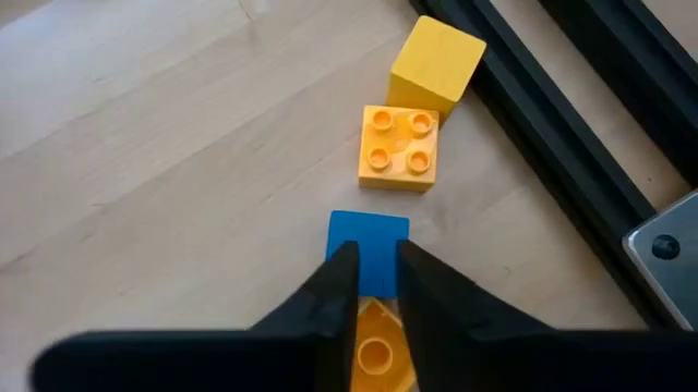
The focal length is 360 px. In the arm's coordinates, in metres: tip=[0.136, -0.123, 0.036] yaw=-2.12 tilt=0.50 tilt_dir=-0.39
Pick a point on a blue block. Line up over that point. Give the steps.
Blue block: at (367, 245)
Spot straight below the gripper: (383, 255)
Offset right in the image: about -0.006 m
Offset up in the image: about 0.004 m
Image right, in the arm's axes = (cos(yaw), sin(yaw)) = (cos(-2.12), sin(-2.12)) = (-0.522, -0.853)
Image up, in the arm's axes = (-sin(yaw), cos(yaw)) = (0.853, -0.522)
Move = offset right * image right + offset up * image up = -0.006 * (-0.522, -0.853) + 0.004 * (0.853, -0.522) = (0.007, 0.003) m
Target = tip + move = (0.136, -0.123) + (0.007, 0.003) = (0.143, -0.120) m
Distance to move = sqrt(0.007^2 + 0.003^2) = 0.008 m
Lined up before the move (within 0.02 m)? 0.008 < 0.02, so yes
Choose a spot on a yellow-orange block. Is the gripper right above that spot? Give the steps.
Yellow-orange block: at (373, 340)
Spot straight below the gripper: (383, 255)
Offset right in the image: about -0.004 m
Offset up in the image: about -0.032 m
Image right, in the arm's axes = (cos(yaw), sin(yaw)) = (cos(-2.12), sin(-2.12)) = (-0.522, -0.853)
Image up, in the arm's axes = (-sin(yaw), cos(yaw)) = (0.853, -0.522)
Move = offset right * image right + offset up * image up = -0.004 * (-0.522, -0.853) + (-0.032) * (0.853, -0.522) = (-0.025, 0.020) m
Target = tip + move = (0.136, -0.123) + (-0.025, 0.020) = (0.111, -0.103) m
Distance to move = sqrt((-0.025)^2 + 0.020^2) = 0.032 m
Lined up (within 0.02 m)? 0.032 >= 0.02, so no
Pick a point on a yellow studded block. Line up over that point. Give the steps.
Yellow studded block: at (400, 147)
Spot straight below the gripper: (383, 255)
Offset right in the image: about 0.007 m
Offset up in the image: about 0.044 m
Image right, in the arm's axes = (cos(yaw), sin(yaw)) = (cos(-2.12), sin(-2.12)) = (-0.522, -0.853)
Image up, in the arm's axes = (-sin(yaw), cos(yaw)) = (0.853, -0.522)
Move = offset right * image right + offset up * image up = 0.007 * (-0.522, -0.853) + 0.044 * (0.853, -0.522) = (0.034, -0.029) m
Target = tip + move = (0.136, -0.123) + (0.034, -0.029) = (0.170, -0.152) m
Distance to move = sqrt(0.034^2 + (-0.029)^2) = 0.045 m
Lined up before the move (within 0.02 m)? 0.045 >= 0.02, so no
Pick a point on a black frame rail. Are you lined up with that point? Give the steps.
Black frame rail: at (567, 143)
Spot straight below the gripper: (383, 255)
Offset right in the image: about 0.078 m
Offset up in the image: about 0.047 m
Image right, in the arm's axes = (cos(yaw), sin(yaw)) = (cos(-2.12), sin(-2.12)) = (-0.522, -0.853)
Image up, in the arm's axes = (-sin(yaw), cos(yaw)) = (0.853, -0.522)
Move = offset right * image right + offset up * image up = 0.078 * (-0.522, -0.853) + 0.047 * (0.853, -0.522) = (-0.001, -0.091) m
Target = tip + move = (0.136, -0.123) + (-0.001, -0.091) = (0.135, -0.214) m
Distance to move = sqrt((-0.001)^2 + (-0.091)^2) = 0.091 m
Lined up (within 0.02 m)? 0.091 >= 0.02, so no
